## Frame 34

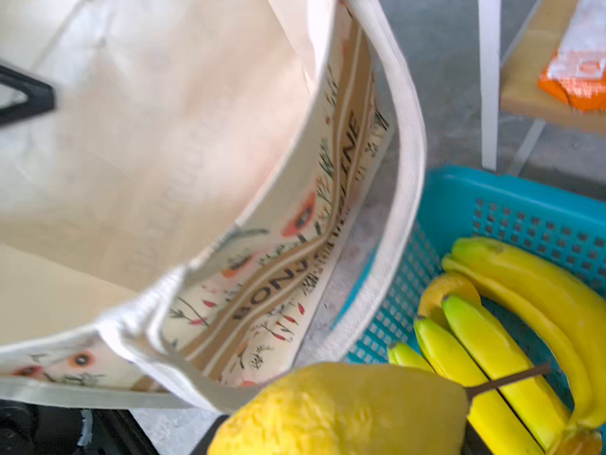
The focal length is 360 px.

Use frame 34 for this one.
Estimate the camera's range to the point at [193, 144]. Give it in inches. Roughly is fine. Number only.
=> 13
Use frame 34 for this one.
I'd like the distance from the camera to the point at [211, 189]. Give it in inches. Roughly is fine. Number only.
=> 14
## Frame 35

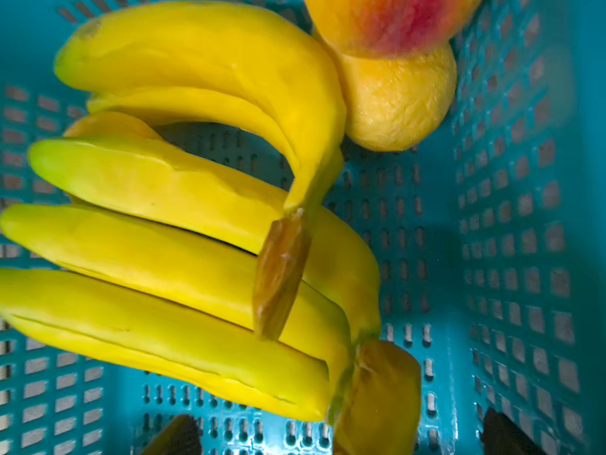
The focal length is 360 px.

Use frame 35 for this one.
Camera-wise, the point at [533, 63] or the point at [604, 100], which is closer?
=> point at [604, 100]
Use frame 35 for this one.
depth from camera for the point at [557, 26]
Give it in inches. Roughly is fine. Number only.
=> 3
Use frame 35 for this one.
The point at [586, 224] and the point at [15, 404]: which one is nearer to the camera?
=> point at [586, 224]
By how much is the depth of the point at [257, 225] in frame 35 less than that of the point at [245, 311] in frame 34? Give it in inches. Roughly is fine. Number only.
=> 3
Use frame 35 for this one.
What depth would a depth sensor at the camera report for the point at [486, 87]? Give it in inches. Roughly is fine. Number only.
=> 5
